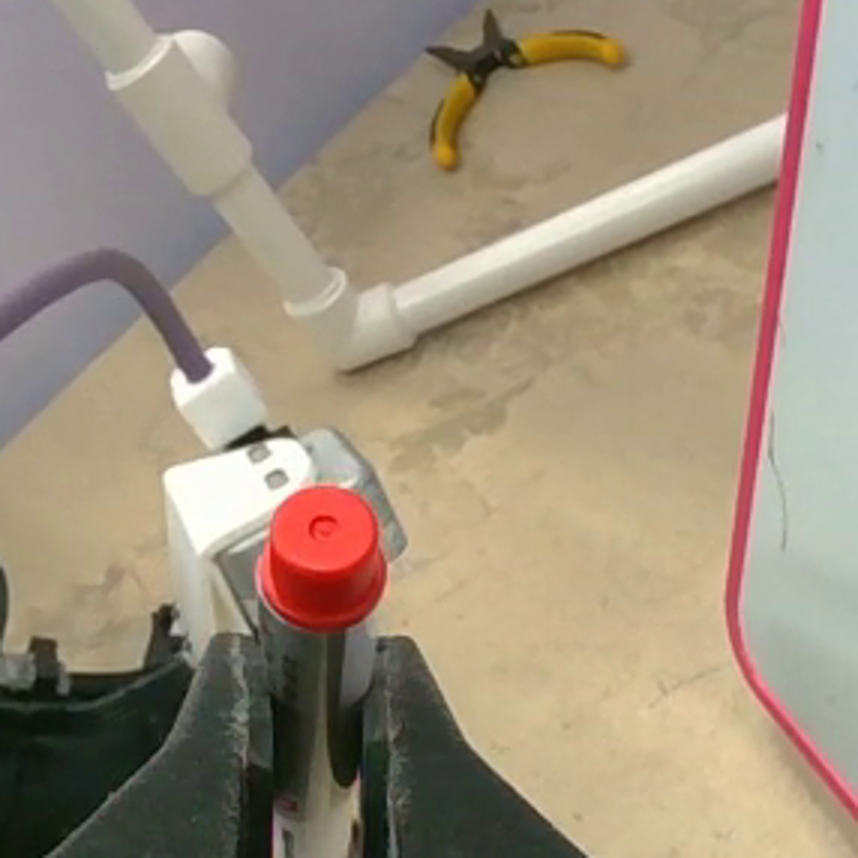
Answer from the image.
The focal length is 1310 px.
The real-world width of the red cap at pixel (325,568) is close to 1.0 cm.
